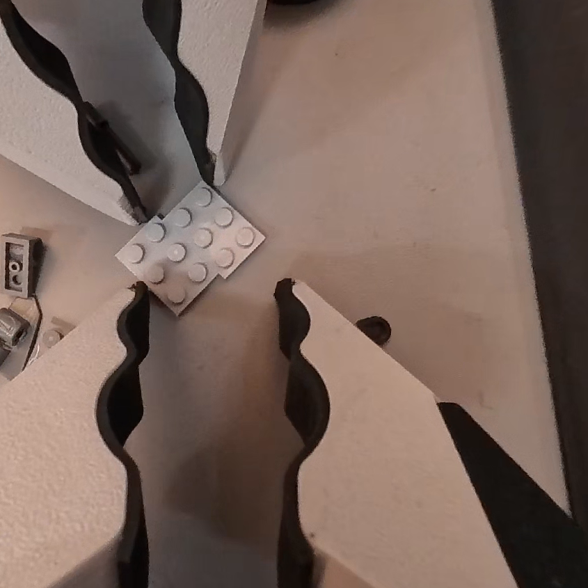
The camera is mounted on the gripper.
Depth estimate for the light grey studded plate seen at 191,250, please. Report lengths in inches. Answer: The depth is 6.0in.
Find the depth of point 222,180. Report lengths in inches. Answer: It's roughly 6.0in from the lens.
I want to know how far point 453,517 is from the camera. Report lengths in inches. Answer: About 2.9in from the camera.
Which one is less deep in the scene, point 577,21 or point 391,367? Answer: It looks like point 391,367 is nearer.
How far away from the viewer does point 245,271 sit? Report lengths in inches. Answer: Roughly 6.1in from the viewpoint.
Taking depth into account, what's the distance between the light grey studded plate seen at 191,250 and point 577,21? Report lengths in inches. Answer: My estimate is 4.4in.
